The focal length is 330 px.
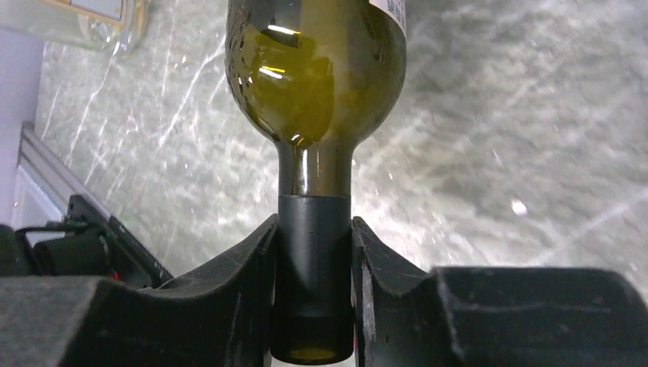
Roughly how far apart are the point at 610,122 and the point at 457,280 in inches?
7.08

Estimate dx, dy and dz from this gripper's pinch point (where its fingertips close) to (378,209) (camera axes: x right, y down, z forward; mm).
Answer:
(39, 0, 75)

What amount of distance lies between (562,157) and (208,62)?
282 mm

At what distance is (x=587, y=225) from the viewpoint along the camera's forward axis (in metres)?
0.167

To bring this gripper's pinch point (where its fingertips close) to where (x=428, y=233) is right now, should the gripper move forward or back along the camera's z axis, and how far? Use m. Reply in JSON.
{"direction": "forward", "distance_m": 0.059}

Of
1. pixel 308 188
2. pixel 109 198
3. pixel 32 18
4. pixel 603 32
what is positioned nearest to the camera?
pixel 308 188

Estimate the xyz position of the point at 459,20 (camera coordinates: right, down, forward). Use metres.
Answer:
(0.075, -0.094, 0.191)

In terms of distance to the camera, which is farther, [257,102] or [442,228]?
[442,228]

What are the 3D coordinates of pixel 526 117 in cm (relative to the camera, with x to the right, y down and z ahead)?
(10.6, -3.5, 17.7)

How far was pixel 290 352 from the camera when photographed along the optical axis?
0.366 feet

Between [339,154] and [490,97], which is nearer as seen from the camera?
[339,154]

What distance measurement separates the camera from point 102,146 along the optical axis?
40.5 cm

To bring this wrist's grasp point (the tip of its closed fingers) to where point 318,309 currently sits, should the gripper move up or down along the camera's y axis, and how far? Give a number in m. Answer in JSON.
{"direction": "down", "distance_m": 0.025}

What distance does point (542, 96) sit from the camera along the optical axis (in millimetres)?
173

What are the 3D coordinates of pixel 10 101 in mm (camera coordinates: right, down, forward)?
(-481, -121, 494)

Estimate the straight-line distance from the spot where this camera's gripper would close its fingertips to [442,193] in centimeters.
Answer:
9.2

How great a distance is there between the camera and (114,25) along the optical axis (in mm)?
323

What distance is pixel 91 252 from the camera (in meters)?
0.367

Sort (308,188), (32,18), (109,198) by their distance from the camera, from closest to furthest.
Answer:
(308,188) < (32,18) < (109,198)

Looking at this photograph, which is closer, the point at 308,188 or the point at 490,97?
the point at 308,188

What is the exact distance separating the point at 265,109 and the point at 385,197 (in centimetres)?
12.1

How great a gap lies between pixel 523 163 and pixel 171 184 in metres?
0.312

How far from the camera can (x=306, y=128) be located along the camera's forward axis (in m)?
0.121

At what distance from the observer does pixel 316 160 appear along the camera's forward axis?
12.3 centimetres

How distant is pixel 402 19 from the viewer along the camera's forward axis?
13.7 cm

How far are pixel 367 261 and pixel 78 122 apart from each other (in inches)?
19.49

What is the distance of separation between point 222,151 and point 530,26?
24.4 cm
